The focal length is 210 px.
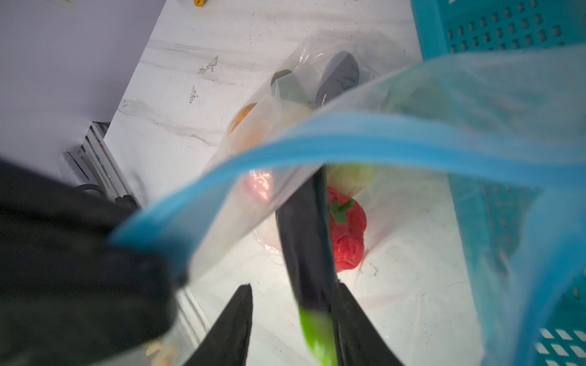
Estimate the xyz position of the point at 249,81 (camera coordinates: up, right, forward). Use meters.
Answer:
(0.137, -0.061, 0.314)

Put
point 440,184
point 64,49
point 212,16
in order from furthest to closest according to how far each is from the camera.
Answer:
point 64,49
point 212,16
point 440,184

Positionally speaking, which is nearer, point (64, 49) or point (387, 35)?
point (387, 35)

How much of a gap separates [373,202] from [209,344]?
0.722 feet

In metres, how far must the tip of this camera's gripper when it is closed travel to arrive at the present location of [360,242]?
0.090

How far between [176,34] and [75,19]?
172 mm

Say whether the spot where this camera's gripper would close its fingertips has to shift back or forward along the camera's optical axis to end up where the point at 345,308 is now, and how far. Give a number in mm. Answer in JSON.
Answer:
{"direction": "back", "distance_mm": 19}

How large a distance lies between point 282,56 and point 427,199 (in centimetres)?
25.2

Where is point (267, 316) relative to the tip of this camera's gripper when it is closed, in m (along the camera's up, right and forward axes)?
(-0.140, -0.031, 0.206)

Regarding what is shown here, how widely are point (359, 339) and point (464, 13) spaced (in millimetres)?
288

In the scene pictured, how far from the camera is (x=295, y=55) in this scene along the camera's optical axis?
283 mm

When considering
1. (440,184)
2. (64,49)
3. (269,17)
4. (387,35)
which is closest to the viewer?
(440,184)

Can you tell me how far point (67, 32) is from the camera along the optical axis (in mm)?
370

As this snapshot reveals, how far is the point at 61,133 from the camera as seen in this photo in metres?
0.470

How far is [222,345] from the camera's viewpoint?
0.061 meters

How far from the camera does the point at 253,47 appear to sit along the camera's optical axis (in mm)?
311

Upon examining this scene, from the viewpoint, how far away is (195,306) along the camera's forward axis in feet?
1.188

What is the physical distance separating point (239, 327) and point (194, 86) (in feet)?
1.248

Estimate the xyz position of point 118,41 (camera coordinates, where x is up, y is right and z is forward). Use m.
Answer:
(0.262, -0.352, 0.424)

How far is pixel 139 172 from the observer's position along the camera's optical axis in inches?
16.66

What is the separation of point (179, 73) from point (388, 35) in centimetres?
34.6

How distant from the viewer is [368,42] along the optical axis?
246mm

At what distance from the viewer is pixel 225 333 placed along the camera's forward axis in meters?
0.065

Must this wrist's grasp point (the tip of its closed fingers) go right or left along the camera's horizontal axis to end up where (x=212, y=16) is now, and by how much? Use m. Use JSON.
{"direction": "left", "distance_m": 0.128}

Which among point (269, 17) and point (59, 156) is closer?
point (269, 17)

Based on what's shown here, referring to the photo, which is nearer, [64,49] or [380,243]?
[380,243]

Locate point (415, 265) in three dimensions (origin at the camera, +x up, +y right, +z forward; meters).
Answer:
(-0.091, 0.138, 0.226)
